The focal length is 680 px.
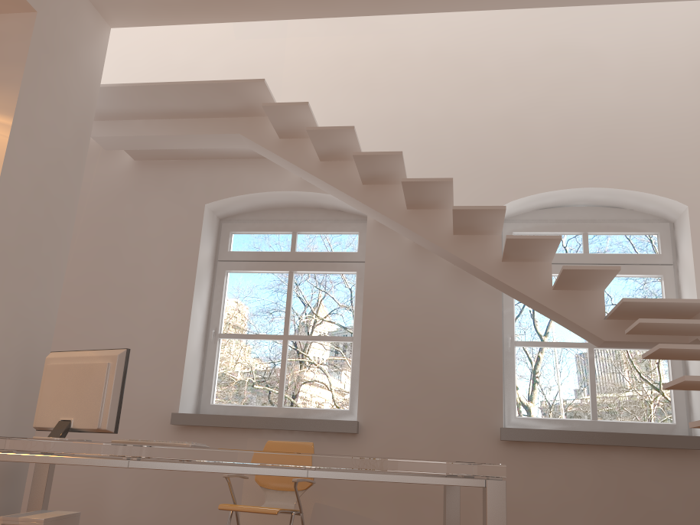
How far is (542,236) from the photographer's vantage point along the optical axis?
12.3 ft

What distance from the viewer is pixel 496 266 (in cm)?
419

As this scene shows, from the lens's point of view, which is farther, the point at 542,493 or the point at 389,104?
the point at 389,104

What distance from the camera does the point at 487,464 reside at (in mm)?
2656

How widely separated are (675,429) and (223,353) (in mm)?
4391

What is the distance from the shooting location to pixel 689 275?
4.74 metres

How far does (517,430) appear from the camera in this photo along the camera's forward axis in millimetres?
4451

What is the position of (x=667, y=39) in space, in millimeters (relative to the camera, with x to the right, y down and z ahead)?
(2446, -1718, 5179)

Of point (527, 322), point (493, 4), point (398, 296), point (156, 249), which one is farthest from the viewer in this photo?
point (527, 322)

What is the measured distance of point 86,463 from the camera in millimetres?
2647

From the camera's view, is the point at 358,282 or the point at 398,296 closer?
the point at 398,296

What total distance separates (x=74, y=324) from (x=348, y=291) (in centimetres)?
286

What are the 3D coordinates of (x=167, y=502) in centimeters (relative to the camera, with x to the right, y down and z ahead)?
(-126, 167, 475)

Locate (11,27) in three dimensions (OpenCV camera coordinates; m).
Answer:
(-1.85, -1.28, 3.71)

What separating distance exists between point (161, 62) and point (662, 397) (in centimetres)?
551

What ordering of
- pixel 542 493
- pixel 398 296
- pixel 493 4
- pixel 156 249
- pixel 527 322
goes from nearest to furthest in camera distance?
pixel 493 4, pixel 542 493, pixel 398 296, pixel 156 249, pixel 527 322

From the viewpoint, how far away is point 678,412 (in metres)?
4.71

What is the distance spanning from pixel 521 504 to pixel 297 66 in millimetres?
3748

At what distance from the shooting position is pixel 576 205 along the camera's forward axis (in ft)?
17.3

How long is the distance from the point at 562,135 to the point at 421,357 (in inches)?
78.2

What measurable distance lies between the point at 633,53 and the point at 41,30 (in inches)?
164

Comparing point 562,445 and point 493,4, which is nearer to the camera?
point 493,4

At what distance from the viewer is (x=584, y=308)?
4.03 meters
